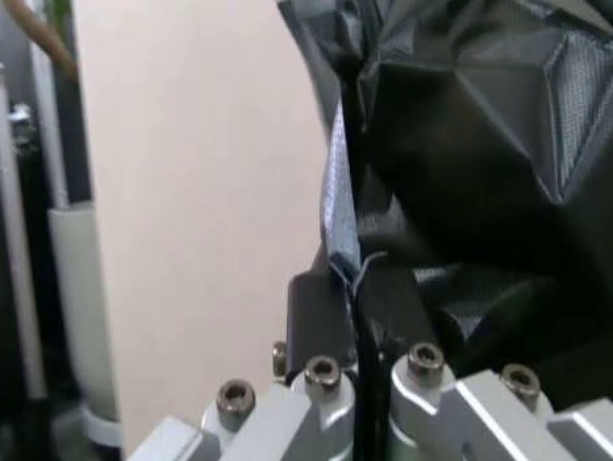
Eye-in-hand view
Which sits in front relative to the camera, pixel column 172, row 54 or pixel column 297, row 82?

Pixel column 297, row 82

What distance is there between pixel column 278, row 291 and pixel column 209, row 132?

0.158 m

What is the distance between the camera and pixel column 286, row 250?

0.450 m

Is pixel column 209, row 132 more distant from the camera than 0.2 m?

Yes

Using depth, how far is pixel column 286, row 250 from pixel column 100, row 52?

0.345 m

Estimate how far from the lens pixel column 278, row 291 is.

0.463 m

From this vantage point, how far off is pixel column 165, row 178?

0.534 m

